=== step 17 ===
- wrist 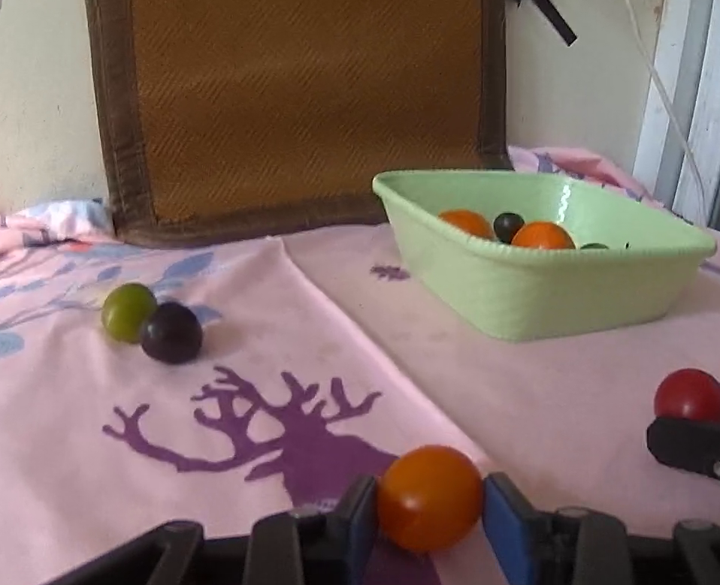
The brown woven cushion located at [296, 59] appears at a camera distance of 460 mm.
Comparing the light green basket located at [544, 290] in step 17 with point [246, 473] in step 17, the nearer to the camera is point [246, 473] in step 17.
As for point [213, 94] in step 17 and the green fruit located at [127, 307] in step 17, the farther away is point [213, 94] in step 17.
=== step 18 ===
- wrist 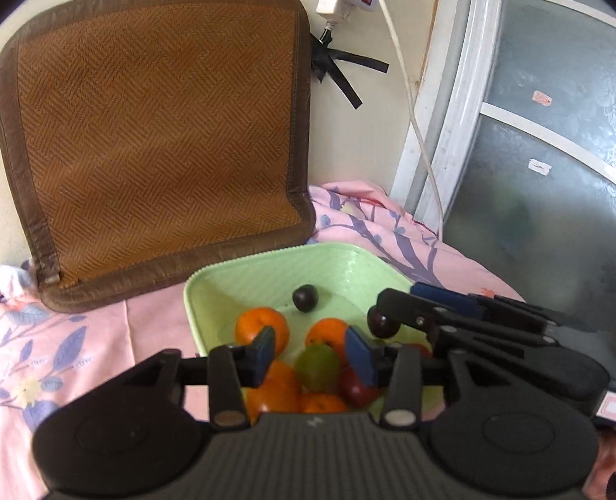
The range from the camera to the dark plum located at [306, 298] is 250 mm.
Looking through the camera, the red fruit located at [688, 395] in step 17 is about 173 mm away.
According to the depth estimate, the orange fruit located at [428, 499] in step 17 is 135 mm from the camera.
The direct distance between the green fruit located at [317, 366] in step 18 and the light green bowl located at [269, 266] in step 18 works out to 108 mm.
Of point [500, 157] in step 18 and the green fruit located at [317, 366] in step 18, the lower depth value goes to the green fruit located at [317, 366] in step 18.
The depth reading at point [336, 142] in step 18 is 442 mm.
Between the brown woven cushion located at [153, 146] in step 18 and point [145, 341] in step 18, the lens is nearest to point [145, 341] in step 18.
